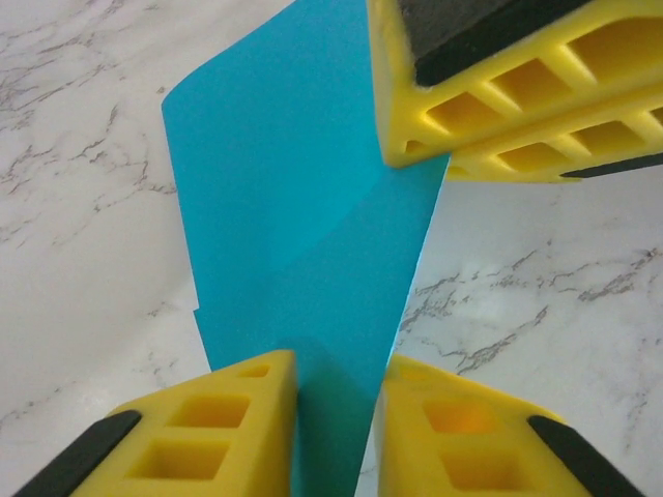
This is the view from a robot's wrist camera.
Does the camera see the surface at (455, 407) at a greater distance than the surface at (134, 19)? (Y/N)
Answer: N
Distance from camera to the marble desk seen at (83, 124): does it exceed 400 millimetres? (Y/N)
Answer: N
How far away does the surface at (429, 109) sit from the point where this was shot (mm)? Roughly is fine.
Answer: 64
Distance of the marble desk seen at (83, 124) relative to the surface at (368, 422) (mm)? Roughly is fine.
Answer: 169
